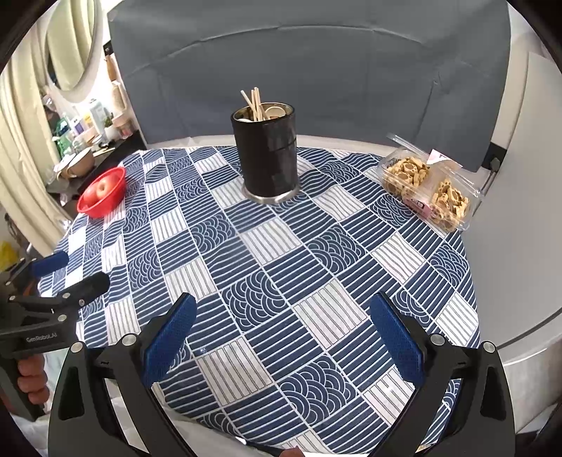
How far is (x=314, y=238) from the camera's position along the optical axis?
0.344 metres

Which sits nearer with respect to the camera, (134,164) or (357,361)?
(357,361)

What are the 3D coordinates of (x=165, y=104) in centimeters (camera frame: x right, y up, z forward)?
(-37.7, 42.1, 54.3)

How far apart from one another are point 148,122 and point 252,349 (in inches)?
31.68

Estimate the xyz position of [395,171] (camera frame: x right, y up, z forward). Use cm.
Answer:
(24.0, 12.9, 39.3)

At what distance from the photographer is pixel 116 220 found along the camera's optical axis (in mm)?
411

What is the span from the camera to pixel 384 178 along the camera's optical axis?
1.295 feet

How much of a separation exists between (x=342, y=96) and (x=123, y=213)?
0.609 m

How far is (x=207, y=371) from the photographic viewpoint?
0.735ft

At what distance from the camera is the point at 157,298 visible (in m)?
0.292

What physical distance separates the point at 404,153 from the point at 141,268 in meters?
0.602

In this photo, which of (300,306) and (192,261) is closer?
(300,306)

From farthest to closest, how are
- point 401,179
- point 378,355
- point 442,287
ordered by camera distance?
point 401,179, point 442,287, point 378,355

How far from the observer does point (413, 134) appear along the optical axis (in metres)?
0.445

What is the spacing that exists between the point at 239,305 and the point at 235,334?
0.140ft

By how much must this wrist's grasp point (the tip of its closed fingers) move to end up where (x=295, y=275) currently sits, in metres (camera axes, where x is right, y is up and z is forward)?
(0.020, -0.023, 0.177)

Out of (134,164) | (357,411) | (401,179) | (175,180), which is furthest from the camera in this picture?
(134,164)

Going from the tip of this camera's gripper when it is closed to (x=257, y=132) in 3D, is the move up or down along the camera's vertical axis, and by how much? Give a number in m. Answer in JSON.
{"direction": "up", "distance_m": 0.186}

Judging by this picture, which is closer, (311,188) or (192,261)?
(192,261)

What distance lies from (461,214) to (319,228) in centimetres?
28.4

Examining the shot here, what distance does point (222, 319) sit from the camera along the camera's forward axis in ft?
0.886

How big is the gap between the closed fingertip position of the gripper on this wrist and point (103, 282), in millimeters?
146

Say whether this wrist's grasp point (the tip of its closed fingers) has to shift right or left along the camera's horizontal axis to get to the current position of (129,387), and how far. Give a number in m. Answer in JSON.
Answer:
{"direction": "left", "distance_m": 0.049}

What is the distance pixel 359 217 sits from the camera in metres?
0.366

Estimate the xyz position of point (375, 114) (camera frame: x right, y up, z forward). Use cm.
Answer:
(23.8, 29.7, 44.3)

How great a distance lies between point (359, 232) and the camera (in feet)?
1.133

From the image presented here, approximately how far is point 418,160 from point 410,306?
341 mm
